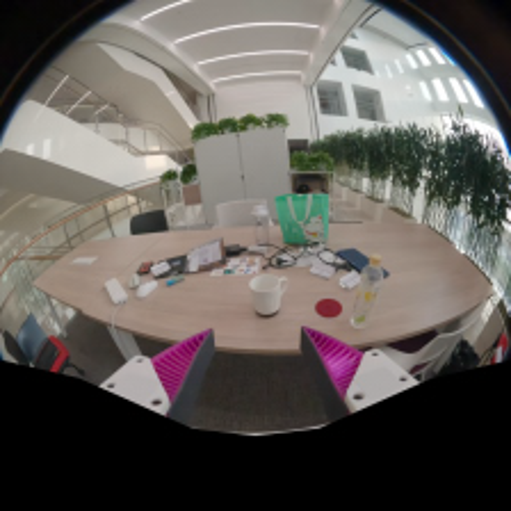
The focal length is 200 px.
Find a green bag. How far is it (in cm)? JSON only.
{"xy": [304, 217], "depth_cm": 96.3}
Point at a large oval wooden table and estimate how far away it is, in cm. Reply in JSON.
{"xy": [229, 297], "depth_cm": 70.8}
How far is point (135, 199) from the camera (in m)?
4.32
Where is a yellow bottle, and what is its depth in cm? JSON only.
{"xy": [363, 297], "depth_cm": 45.0}
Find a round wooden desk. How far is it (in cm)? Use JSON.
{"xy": [229, 315], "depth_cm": 62.2}
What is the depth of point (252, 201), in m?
1.43
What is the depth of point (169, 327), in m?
0.58
